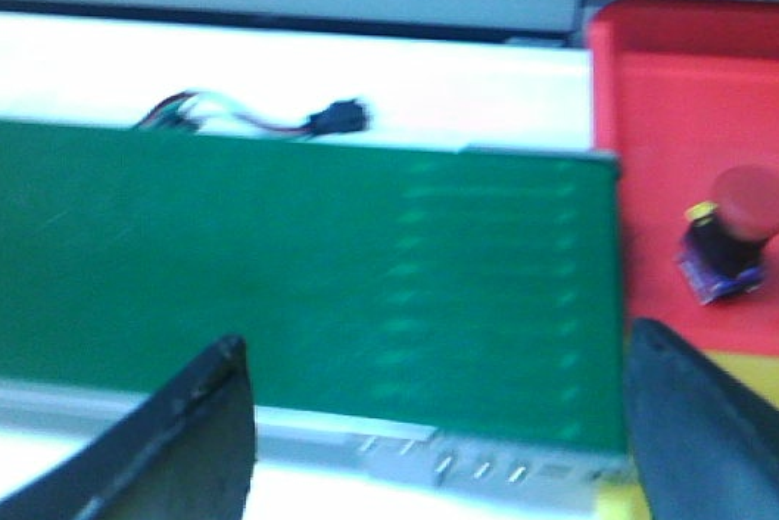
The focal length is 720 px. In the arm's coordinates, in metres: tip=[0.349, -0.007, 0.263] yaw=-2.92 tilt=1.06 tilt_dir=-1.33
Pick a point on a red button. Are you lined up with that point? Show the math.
Red button: pixel (756, 201)
Going straight down, the gripper lands: below the picture
Error right in the picture: about 0.136 m
Error up in the picture: about 0.156 m
Picture right, in the arm's axes = (cos(yaw), sin(yaw)) = (cos(-2.92), sin(-2.92)) = (-0.976, -0.220)
Picture up, in the arm's axes = (-sin(yaw), cos(yaw)) = (0.220, -0.976)
Move = error right * picture right + error up * picture up = 0.136 * (-0.976, -0.220) + 0.156 * (0.220, -0.976) = (-0.098, -0.182) m
Goal = tip + move = (0.349, -0.007) + (-0.098, -0.182) = (0.251, -0.189) m
Distance to move = sqrt((-0.098)^2 + (-0.182)^2) = 0.207 m
Lined up (within 0.02 m)? 0.207 >= 0.02, so no
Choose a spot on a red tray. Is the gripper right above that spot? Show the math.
Red tray: pixel (707, 87)
Going straight down, the gripper lands: below the picture
Error right in the picture: about 0.166 m
Error up in the picture: about 0.305 m
Picture right, in the arm's axes = (cos(yaw), sin(yaw)) = (cos(-2.92), sin(-2.92)) = (-0.976, -0.220)
Picture up, in the arm's axes = (-sin(yaw), cos(yaw)) = (0.220, -0.976)
Move = error right * picture right + error up * picture up = 0.166 * (-0.976, -0.220) + 0.305 * (0.220, -0.976) = (-0.095, -0.334) m
Goal = tip + move = (0.349, -0.007) + (-0.095, -0.334) = (0.254, -0.341) m
Distance to move = sqrt((-0.095)^2 + (-0.334)^2) = 0.347 m
Lined up (within 0.02 m)? 0.347 >= 0.02, so no
